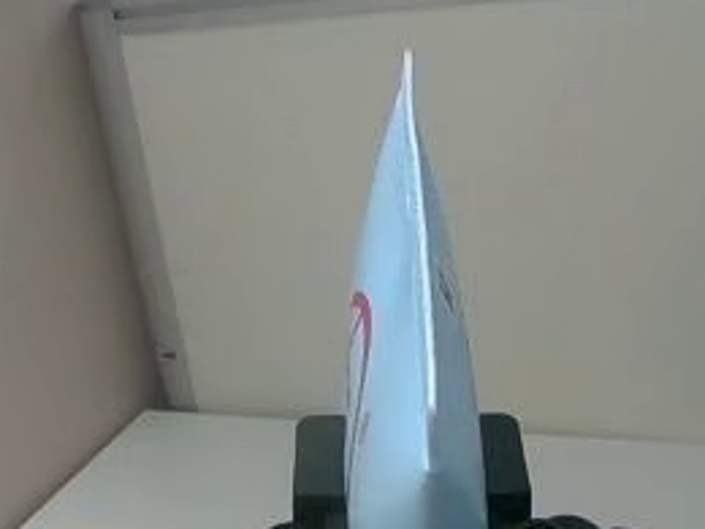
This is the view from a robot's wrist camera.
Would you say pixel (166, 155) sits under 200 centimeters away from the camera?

Yes.

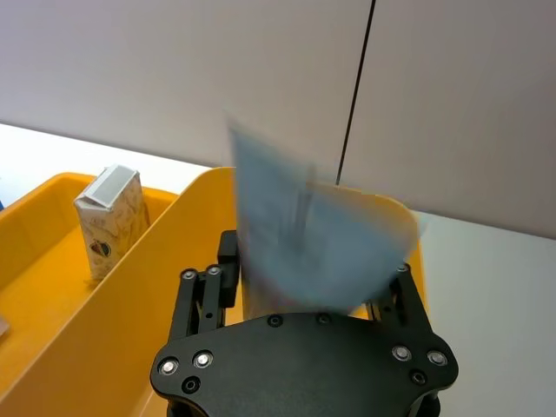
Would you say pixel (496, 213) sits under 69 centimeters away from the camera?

Yes.

